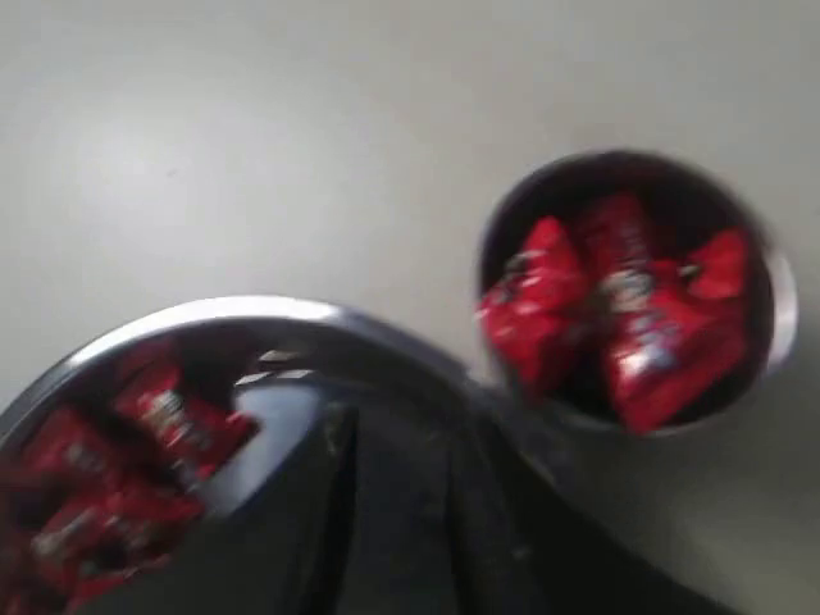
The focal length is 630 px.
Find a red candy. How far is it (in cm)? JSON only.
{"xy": [197, 434], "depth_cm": 22.3}
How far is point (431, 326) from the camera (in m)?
0.227
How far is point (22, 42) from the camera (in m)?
0.310
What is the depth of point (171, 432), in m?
0.222
